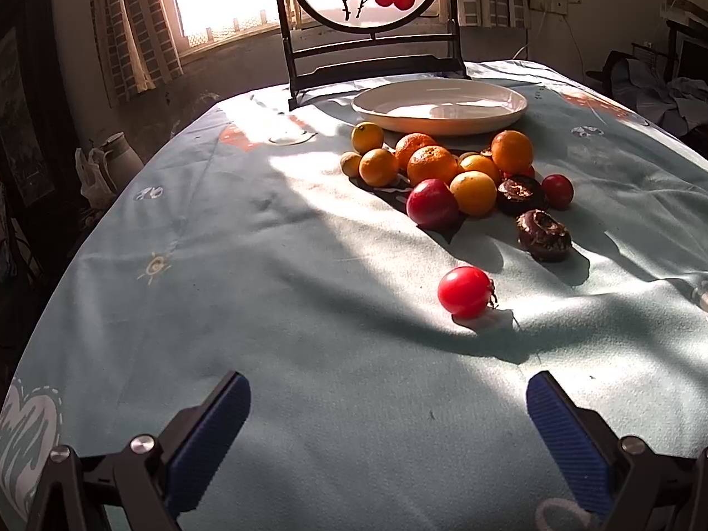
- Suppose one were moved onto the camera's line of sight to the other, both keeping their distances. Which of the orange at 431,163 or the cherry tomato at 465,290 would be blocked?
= the orange
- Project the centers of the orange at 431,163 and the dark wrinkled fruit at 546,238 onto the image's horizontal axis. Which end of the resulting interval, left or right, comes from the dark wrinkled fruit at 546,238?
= right
